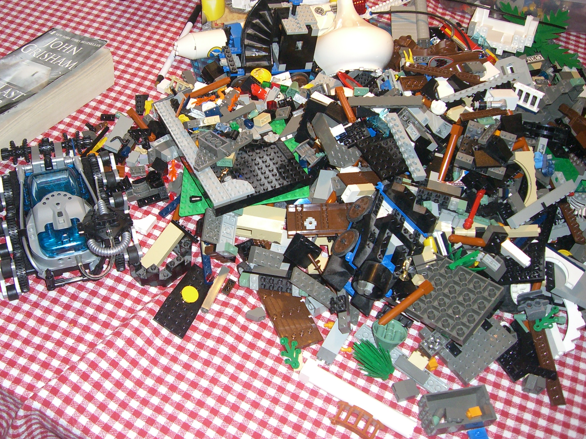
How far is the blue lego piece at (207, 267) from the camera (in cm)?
71.8
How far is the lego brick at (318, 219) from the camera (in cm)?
71.8
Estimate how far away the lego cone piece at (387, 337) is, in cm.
69.0
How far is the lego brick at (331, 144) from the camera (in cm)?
77.5
